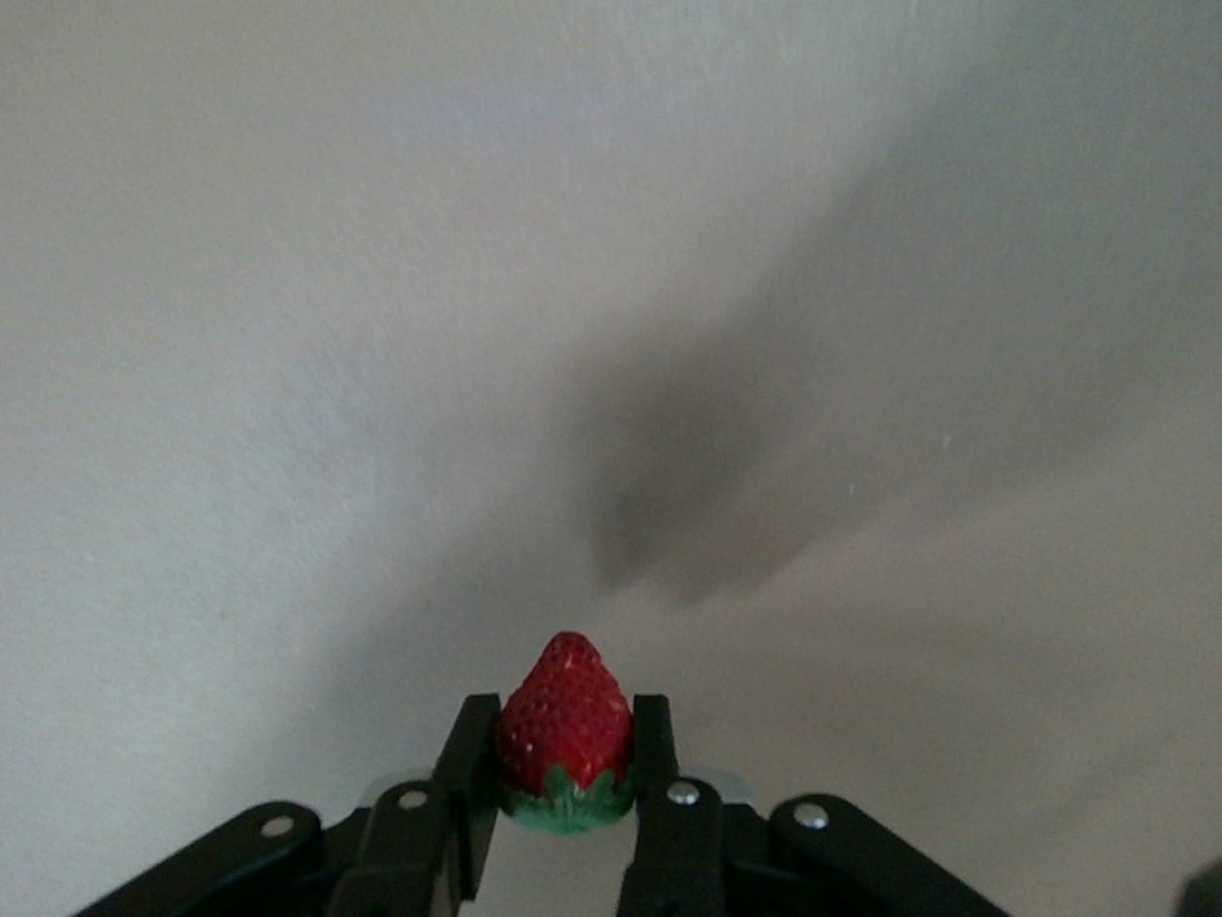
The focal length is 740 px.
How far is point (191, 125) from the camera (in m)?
0.171
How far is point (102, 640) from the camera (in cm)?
21.8
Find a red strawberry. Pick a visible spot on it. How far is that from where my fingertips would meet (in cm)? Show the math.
Where the fingertips would meet: pixel (567, 730), depth ~ 16.4 cm
Red strawberry: pixel (568, 734), depth ~ 13.7 cm
Ahead = object depth - fingertip depth = 13.7 - 16.4 = -2.7 cm
Right of the fingertips ~ 0.2 cm
Down from the fingertips ~ -0.9 cm
Straight-line distance = sqrt(ahead**2 + right**2 + down**2) = sqrt((-2.7)**2 + 0.2**2 + (-0.9)**2) = 2.9 cm
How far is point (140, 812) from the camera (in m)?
0.241
